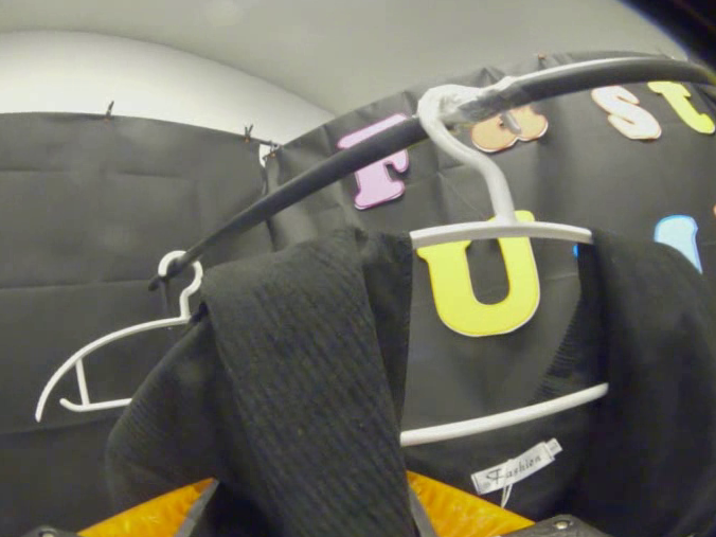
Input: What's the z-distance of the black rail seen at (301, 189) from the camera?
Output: 25.9 centimetres
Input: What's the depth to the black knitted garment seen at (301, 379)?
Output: 9.3 centimetres
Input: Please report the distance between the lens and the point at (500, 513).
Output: 7.4 centimetres
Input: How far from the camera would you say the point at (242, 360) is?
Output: 9.5 centimetres
